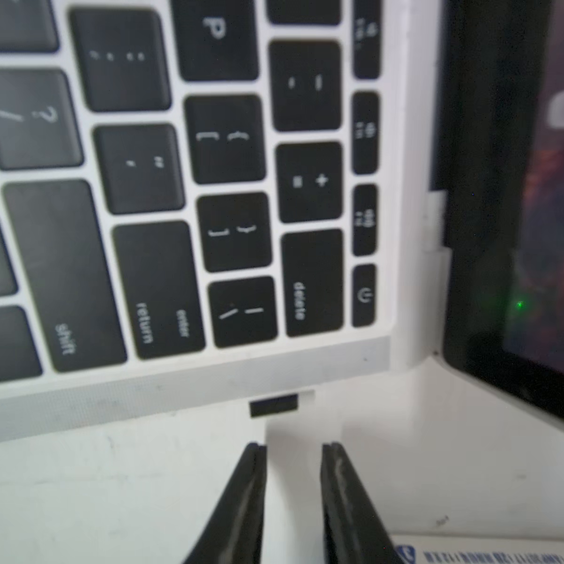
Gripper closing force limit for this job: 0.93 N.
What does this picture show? A close view of a silver laptop with black keys on a white surface, with a small black piece at its side edge and two dark gripper fingers pointing toward it.
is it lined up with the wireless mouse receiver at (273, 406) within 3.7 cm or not Yep
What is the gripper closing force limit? 0.93 N
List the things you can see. Laptop, small black piece at its edge, gripper fingers, white surface, printed label
